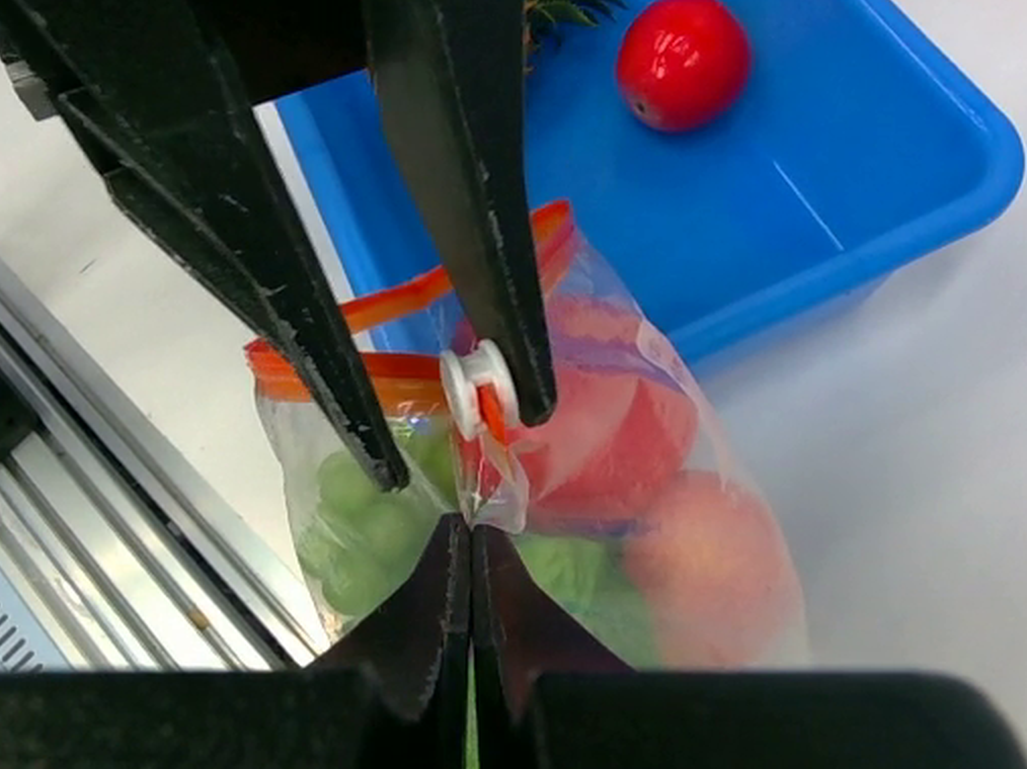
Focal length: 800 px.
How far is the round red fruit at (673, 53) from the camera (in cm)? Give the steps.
True size ≈ 7.7 cm
Edge pixels: (637, 17), (725, 105)
Apparent size = √((725 - 637)² + (105 - 17)²) = 124 px
Depth = focal length · true size / apparent size = 800 · 7.7 / 124 = 49.7 cm
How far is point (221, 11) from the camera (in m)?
0.129
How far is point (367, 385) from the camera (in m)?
0.120
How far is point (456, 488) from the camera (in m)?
0.148
